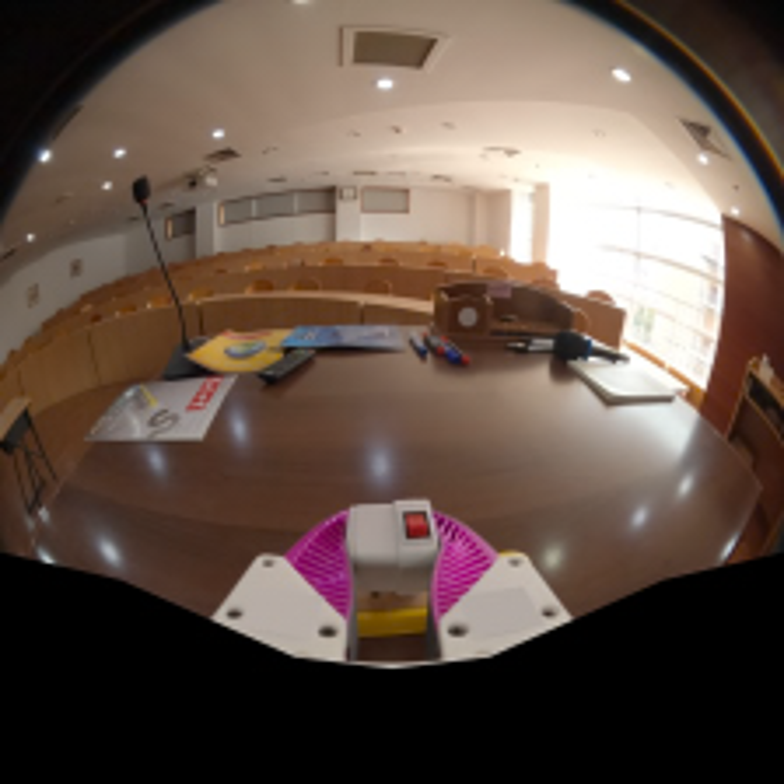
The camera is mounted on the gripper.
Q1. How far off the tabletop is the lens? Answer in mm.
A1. It's 230 mm up.

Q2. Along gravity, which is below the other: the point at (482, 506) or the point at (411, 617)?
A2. The point at (482, 506) is lower.

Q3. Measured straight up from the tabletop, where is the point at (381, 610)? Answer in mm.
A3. Its height is 38 mm.

